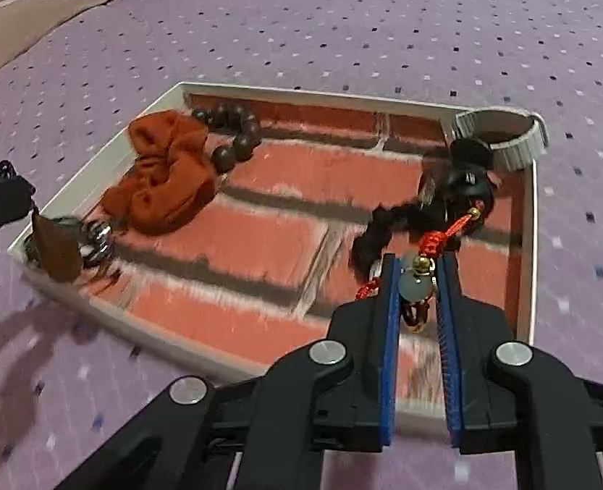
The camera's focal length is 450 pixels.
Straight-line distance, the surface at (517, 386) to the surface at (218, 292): 22.2 cm.
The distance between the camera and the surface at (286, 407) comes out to 6.8 cm.
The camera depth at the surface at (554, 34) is 45.4 cm.
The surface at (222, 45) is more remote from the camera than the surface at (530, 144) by 29.9 cm.
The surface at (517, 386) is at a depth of 6.6 cm.
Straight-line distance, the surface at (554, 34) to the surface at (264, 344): 50.9 cm.
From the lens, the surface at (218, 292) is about 27.2 cm away.
